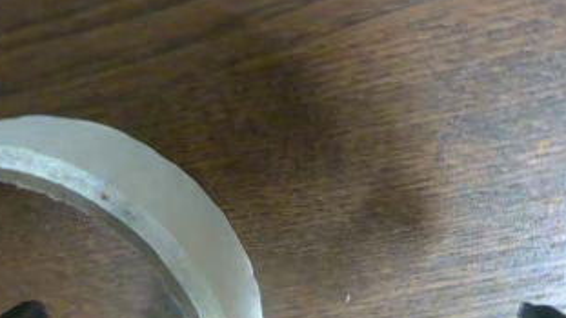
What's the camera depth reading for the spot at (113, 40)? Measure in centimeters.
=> It's 12 cm away.
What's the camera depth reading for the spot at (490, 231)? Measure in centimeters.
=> It's 12 cm away.
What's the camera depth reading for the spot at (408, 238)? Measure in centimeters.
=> It's 12 cm away.
